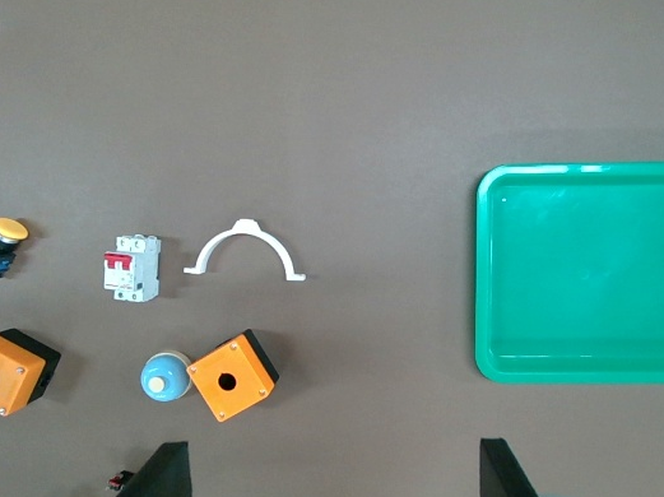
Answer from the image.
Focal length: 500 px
Tell me the distance between the circuit breaker @ (x=130, y=266) and the green tray @ (x=617, y=274). Measure in millimetres. No need to be exact.
584
How wide is the circuit breaker @ (x=130, y=266) where the fingers would close on it? Measure in millimetres. No need to be exact.
62
I'd like the distance from the camera to the circuit breaker @ (x=130, y=266). Measure in millimetres. No need to be exact.
570
what is distance of the green tray @ (x=617, y=274) to the camera
Measure in millimetres. No need to be exact.
606
